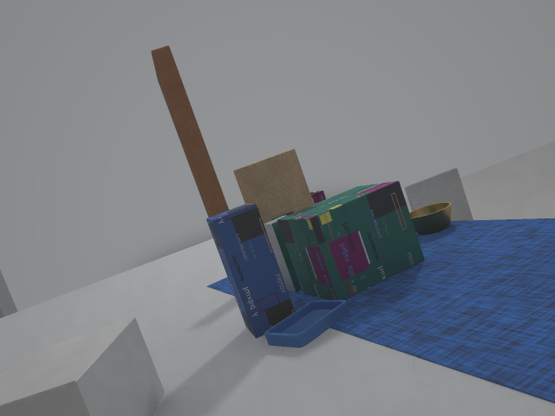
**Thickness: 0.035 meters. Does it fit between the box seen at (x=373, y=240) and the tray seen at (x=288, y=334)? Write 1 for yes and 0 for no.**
0

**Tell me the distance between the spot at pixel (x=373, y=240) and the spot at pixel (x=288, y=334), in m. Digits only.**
0.146

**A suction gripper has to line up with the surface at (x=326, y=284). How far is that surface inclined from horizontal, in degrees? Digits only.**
90

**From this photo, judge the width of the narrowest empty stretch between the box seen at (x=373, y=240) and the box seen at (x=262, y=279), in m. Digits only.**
0.037

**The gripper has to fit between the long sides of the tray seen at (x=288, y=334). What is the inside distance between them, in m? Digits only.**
0.043

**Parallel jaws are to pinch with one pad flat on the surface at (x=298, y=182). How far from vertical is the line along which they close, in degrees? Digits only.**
90

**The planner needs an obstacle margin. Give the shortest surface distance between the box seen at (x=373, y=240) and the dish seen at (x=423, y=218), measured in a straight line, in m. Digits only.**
0.060

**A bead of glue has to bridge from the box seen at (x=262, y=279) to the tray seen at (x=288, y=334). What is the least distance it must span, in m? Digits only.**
0.005

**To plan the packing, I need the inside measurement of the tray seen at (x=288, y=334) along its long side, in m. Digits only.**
0.064

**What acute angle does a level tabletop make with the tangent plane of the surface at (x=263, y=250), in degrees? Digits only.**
90

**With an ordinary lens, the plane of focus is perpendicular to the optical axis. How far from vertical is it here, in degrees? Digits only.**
6

